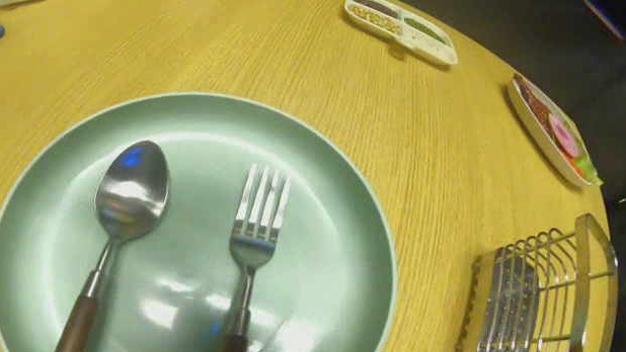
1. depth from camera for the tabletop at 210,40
27.0cm
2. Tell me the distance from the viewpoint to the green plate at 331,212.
18.9cm
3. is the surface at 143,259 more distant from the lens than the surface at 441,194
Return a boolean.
false
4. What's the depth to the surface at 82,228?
13.8cm
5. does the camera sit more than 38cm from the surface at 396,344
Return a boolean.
false
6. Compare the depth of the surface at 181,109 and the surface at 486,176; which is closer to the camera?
the surface at 181,109
